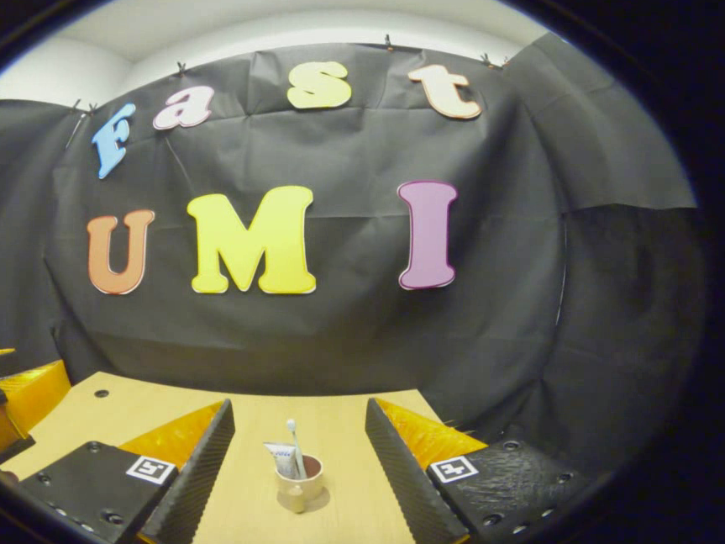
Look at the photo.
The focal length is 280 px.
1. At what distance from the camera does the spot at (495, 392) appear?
72.6 cm.
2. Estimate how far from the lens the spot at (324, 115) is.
61.7 cm.
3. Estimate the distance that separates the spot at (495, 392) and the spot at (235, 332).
83.5 cm.
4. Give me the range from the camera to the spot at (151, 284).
55.4 cm.
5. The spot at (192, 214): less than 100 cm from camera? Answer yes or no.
Yes.
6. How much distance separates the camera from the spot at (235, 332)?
60.9 cm.
